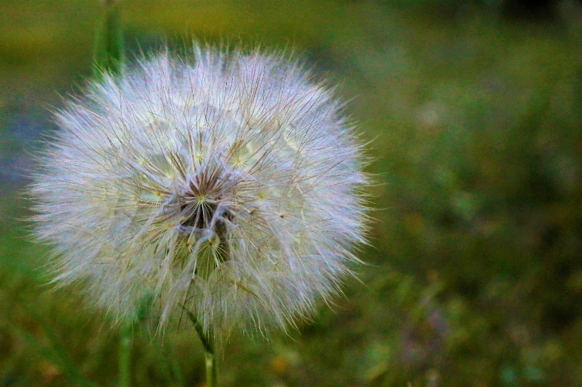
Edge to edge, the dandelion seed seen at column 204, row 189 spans 0.07 m.
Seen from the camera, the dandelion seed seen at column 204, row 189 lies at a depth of 0.19 m.
